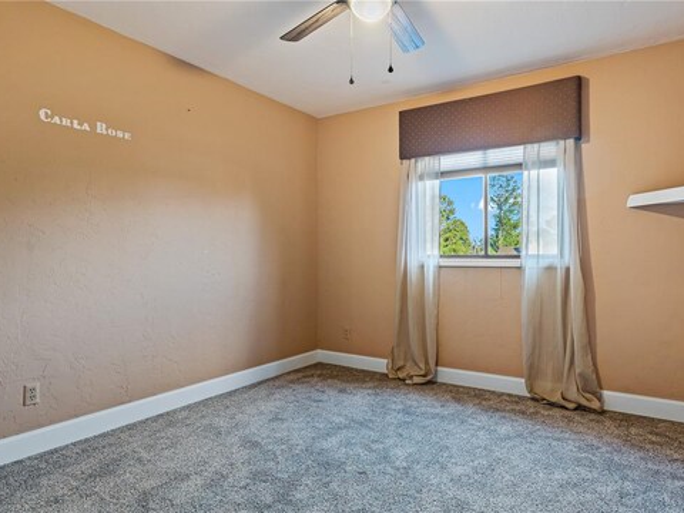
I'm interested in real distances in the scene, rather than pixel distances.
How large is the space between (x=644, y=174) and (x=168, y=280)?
11.8 feet

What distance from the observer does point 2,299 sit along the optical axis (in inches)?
96.4

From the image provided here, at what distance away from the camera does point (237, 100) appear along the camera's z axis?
3.74 meters

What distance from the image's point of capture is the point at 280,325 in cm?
417

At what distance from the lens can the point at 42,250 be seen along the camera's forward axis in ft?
8.54

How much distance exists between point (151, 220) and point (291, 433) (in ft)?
5.99

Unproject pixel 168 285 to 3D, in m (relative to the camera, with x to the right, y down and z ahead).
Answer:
(-1.31, 0.22, 3.26)

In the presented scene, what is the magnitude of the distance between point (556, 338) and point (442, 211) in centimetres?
149

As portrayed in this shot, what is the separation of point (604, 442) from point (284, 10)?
3.29 meters

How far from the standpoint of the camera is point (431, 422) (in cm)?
285

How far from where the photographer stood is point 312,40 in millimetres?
2918

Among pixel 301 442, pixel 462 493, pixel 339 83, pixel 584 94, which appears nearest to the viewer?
pixel 462 493

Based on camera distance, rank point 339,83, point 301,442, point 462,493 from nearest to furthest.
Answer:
point 462,493, point 301,442, point 339,83

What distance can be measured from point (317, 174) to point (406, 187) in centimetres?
117

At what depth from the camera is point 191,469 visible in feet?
7.52

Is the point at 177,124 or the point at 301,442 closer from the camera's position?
the point at 301,442

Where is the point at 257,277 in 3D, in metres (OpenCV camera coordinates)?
(-0.78, 0.20, 3.97)

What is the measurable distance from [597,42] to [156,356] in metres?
3.89

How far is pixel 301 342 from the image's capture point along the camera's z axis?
14.5ft

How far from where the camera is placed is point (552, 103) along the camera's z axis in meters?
3.13

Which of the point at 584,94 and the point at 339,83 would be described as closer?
the point at 584,94

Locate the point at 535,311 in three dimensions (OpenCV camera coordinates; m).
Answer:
(1.56, 0.44, 3.23)

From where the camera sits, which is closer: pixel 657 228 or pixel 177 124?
pixel 657 228
